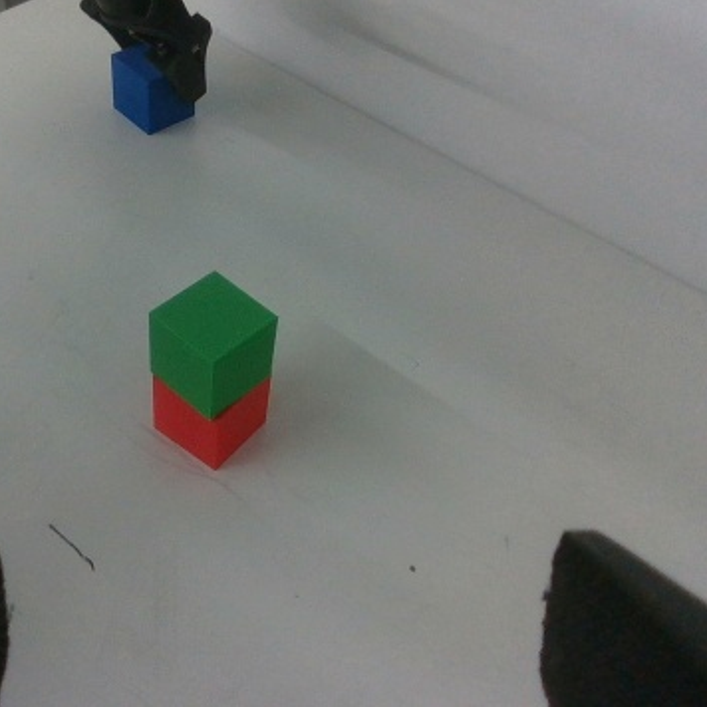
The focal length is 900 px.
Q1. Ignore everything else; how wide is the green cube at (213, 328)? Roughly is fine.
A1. About 7 centimeters, judging by the image.

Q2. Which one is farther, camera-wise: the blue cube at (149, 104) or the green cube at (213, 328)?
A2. The blue cube is deeper.

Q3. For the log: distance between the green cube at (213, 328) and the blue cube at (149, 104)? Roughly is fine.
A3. ~32 centimeters

